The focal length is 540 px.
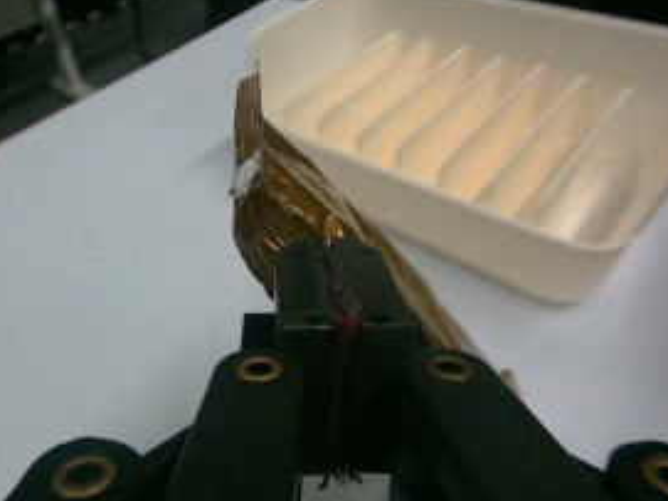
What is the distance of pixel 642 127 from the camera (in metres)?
0.326

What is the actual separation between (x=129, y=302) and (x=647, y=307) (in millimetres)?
271

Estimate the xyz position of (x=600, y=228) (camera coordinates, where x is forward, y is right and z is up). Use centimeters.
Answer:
(32.5, 15.1, 1.2)

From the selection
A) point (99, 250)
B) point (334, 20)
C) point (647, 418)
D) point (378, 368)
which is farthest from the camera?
point (334, 20)

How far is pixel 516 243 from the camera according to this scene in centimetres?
26.4

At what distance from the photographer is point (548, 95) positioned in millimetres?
336

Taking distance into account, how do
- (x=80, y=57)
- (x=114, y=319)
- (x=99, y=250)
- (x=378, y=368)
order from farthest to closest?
1. (x=80, y=57)
2. (x=99, y=250)
3. (x=114, y=319)
4. (x=378, y=368)

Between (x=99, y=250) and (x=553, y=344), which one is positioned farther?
(x=99, y=250)

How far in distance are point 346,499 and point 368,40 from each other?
0.303 m

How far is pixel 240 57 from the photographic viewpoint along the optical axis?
49.7 cm

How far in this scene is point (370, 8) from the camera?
0.375 metres

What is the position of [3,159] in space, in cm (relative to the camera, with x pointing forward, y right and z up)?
(38.3, -25.3, 7.0)

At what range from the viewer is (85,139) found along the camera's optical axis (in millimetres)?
403

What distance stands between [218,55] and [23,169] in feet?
0.703

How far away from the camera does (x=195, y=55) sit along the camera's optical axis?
50.2 cm

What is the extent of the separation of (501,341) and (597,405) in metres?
0.048

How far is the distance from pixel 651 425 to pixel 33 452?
0.271 metres

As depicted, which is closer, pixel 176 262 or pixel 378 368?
pixel 378 368

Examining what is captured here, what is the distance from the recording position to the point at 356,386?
0.077 metres

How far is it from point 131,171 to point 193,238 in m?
0.092

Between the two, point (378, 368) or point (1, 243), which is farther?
point (1, 243)

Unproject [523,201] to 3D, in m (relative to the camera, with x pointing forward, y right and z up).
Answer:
(0.285, 0.095, 0.025)

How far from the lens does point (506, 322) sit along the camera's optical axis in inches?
11.06
